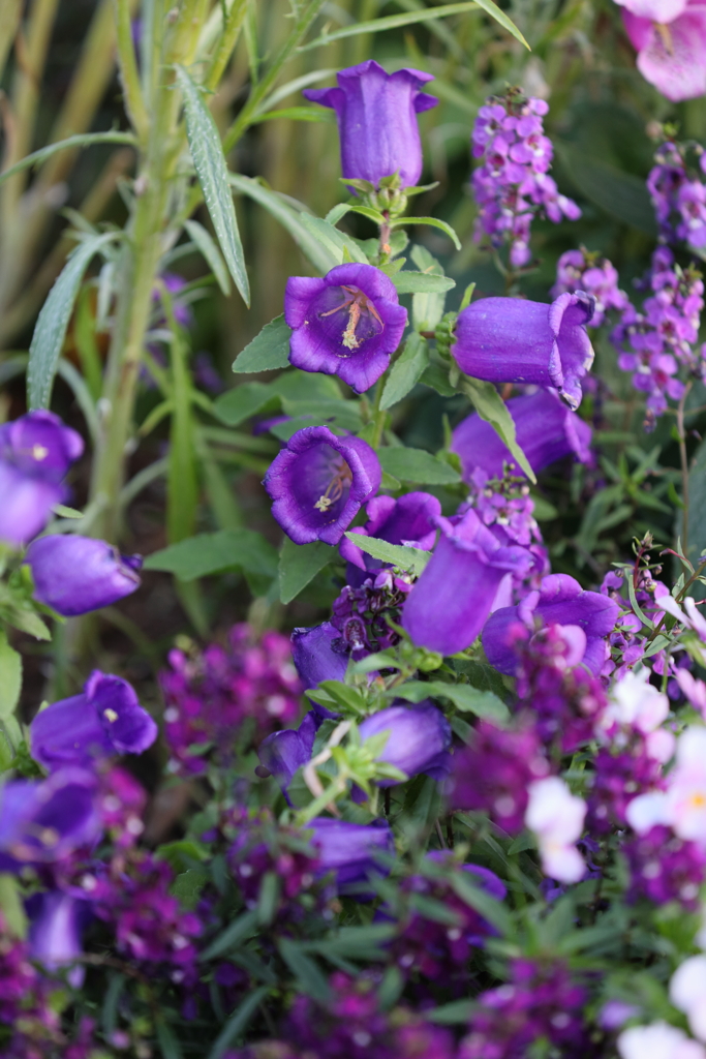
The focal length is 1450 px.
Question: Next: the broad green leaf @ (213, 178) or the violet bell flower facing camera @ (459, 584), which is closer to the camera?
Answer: violet bell flower facing camera

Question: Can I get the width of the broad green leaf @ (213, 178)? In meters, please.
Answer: 0.011

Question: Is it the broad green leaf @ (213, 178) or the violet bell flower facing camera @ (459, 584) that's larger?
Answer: broad green leaf

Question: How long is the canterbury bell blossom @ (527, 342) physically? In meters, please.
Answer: 0.050

